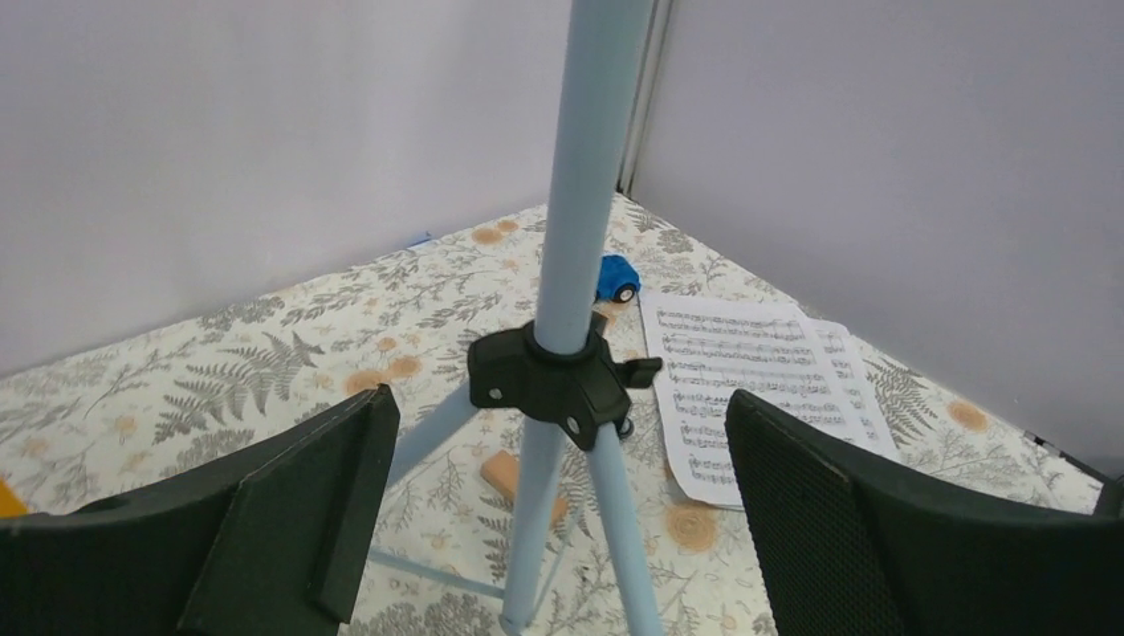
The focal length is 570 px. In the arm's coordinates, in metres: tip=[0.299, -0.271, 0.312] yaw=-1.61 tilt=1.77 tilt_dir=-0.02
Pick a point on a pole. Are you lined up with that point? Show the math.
Pole: pixel (589, 146)
Spot straight below the gripper: below the picture
Offset right in the picture ≈ 0.003 m
Offset up in the picture ≈ 0.051 m
Picture right, in the arm's axes = (cos(yaw), sin(yaw)) = (cos(-1.61), sin(-1.61)) = (-0.039, -0.999)
Picture up, in the arm's axes = (-sin(yaw), cos(yaw)) = (0.999, -0.039)
Move = offset right * picture right + offset up * picture up = 0.003 * (-0.039, -0.999) + 0.051 * (0.999, -0.039) = (0.051, -0.005) m
Target = tip + move = (0.299, -0.271) + (0.051, -0.005) = (0.350, -0.276) m
Length of the move = sqrt(0.051^2 + (-0.005)^2) = 0.051 m
Lined up (within 0.02 m)? 0.051 >= 0.02, so no
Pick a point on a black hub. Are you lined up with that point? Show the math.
Black hub: pixel (550, 376)
Spot straight below the gripper: below the picture
Offset right in the picture ≈ 0.001 m
Offset up in the picture ≈ 0.041 m
Picture right, in the arm's axes = (cos(yaw), sin(yaw)) = (cos(-1.61), sin(-1.61)) = (-0.039, -0.999)
Picture up, in the arm's axes = (-sin(yaw), cos(yaw)) = (0.999, -0.039)
Move = offset right * picture right + offset up * picture up = 0.001 * (-0.039, -0.999) + 0.041 * (0.999, -0.039) = (0.041, -0.003) m
Target = tip + move = (0.299, -0.271) + (0.041, -0.003) = (0.340, -0.274) m
Length of the move = sqrt(0.041^2 + (-0.003)^2) = 0.041 m
Lined up (within 0.02 m)? 0.041 >= 0.02, so no
